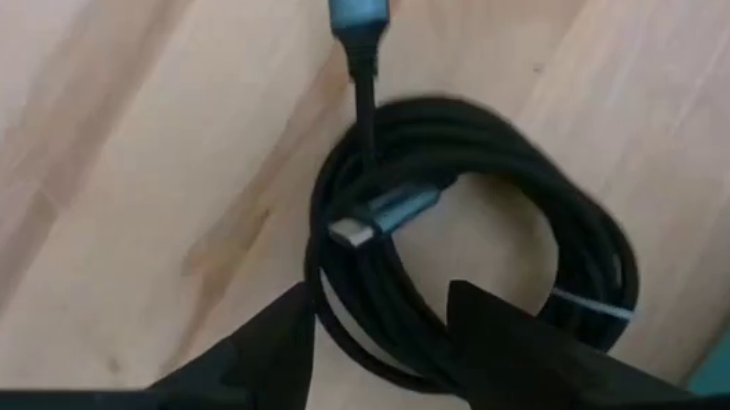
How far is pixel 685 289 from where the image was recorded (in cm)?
14.3

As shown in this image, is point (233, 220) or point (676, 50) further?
point (676, 50)

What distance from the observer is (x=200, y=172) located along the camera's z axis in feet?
0.381

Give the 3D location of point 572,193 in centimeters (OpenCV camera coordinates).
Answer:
(5.2, -0.3, 11.6)

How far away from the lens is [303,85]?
0.122m

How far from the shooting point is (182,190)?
11.5cm

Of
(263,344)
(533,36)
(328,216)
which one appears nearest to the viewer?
(263,344)

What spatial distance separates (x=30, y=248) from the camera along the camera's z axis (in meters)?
0.108

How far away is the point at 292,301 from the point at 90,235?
0.062 metres

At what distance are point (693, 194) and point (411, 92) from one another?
3.71 inches

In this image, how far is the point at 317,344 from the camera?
12.2cm

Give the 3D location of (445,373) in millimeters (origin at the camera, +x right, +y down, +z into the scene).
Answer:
(20, 43, 114)

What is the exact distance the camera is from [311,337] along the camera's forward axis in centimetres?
9.4

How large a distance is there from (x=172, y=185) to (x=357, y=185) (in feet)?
0.162

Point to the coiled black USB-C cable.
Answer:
(555, 248)

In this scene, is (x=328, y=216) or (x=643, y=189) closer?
(x=328, y=216)

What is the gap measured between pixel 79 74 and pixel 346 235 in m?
0.081

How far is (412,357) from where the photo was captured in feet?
0.373
